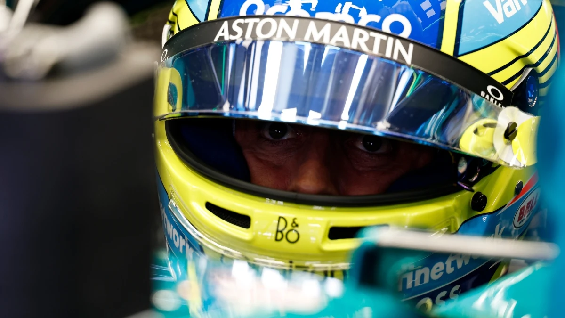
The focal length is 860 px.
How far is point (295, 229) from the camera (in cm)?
53.0
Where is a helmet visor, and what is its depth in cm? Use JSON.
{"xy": [344, 95], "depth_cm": 51.3}
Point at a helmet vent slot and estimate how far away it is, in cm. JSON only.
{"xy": [230, 216], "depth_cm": 55.7}
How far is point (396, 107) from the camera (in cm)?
51.3
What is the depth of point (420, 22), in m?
0.540
